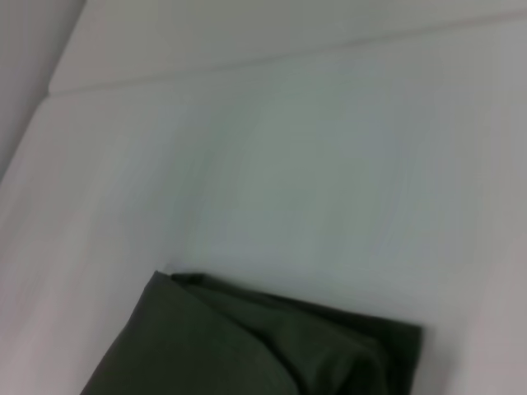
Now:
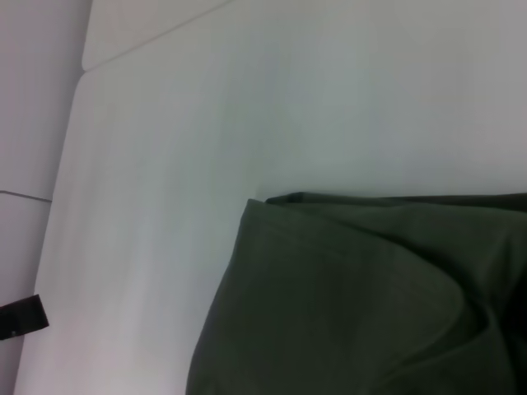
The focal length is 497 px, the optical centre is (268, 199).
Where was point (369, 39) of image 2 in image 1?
[309, 131]
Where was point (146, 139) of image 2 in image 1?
[96, 170]
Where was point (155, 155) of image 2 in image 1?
[101, 187]
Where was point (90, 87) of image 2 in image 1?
[51, 109]
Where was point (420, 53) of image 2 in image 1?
[346, 153]
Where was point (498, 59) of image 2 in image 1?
[403, 172]
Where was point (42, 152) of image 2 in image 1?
out of view
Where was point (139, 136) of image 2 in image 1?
[90, 165]
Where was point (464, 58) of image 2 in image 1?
[378, 165]
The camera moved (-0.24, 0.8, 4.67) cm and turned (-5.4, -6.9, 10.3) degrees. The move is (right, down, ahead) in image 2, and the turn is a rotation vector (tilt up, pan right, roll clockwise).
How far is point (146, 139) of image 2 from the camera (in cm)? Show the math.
In image 1: (96, 170)
Lens distortion: small
Without the rotation = (96, 170) rotated by (5.4, 6.9, -10.3) degrees = (153, 150)
Disparity in y = 150 - 139 = 11 px
Pixels from centre = 150 - 199 = -49 px
Depth = (focal length · move down - pixels from centre · move ahead) / disparity = (497 · 0.8 - (-49) · 4.67) / 11 = (397.6 - (-228.83)) / 11 = 626.43 / 11 = 56.9 cm
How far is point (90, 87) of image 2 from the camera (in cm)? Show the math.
In image 1: (51, 109)
Lens distortion: small
Without the rotation = (51, 109) rotated by (5.4, 6.9, -10.3) degrees = (100, 99)
Disparity in y = 99 - 87 = 12 px
Pixels from centre = 99 - 199 = -100 px
Depth = (focal length · move down - pixels from centre · move ahead) / disparity = (497 · 0.8 - (-100) · 4.67) / 12 = (397.6 - (-467)) / 12 = 864.6 / 12 = 72.0 cm
